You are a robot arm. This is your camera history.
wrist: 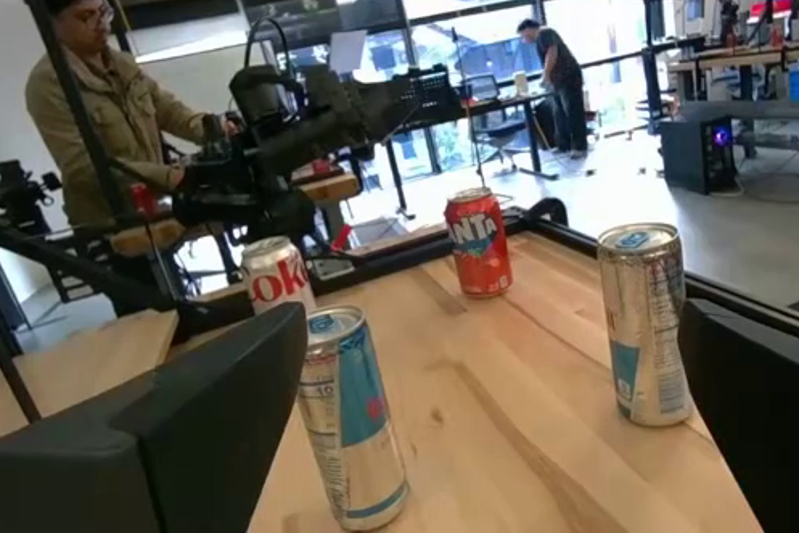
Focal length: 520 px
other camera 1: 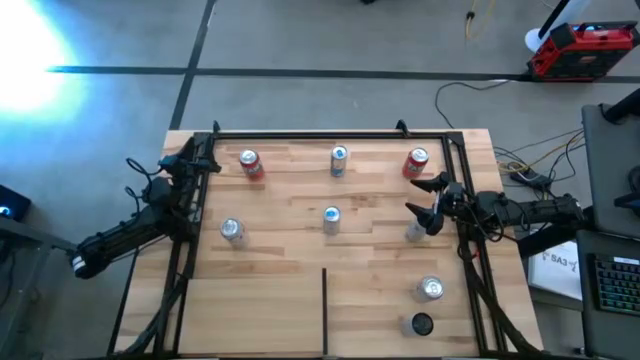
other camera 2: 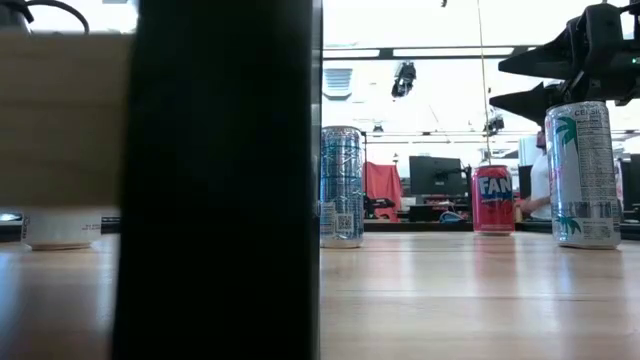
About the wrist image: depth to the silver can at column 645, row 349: 34.2 centimeters
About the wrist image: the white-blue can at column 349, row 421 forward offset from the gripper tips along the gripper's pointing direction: 14.9 centimeters
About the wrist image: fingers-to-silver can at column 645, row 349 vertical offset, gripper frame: 12.8 centimeters down
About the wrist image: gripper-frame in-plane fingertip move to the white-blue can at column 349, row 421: 7.1 centimeters to the left, then 14.4 centimeters down
